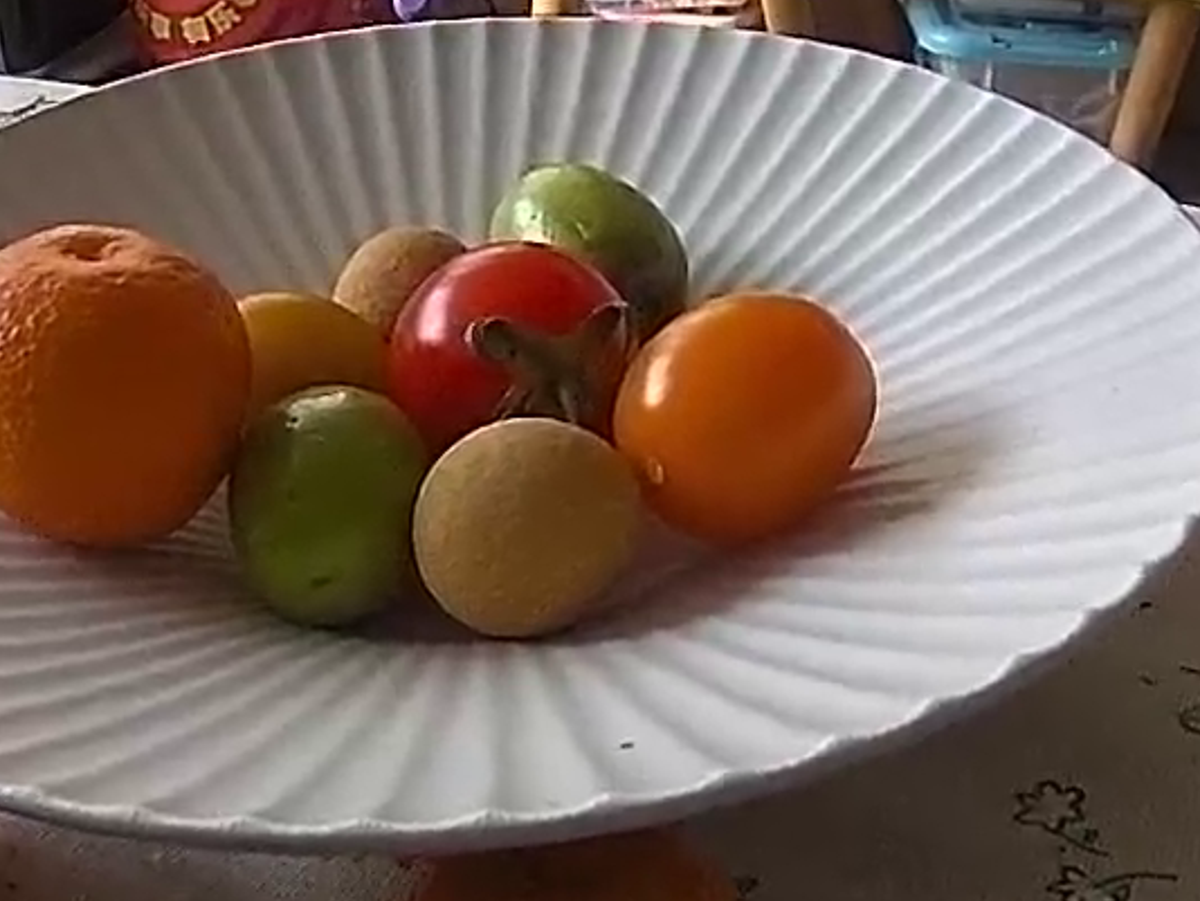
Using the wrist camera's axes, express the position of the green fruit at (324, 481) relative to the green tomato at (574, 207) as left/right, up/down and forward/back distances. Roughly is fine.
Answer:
left: 3 centimetres, down: 4 centimetres and back: 4 centimetres
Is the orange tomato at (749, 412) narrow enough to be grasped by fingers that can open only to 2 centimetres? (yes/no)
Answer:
no
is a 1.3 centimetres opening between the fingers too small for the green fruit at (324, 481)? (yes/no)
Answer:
yes
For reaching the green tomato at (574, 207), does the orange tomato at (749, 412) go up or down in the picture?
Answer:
up
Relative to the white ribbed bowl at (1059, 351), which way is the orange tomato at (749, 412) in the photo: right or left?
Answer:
left
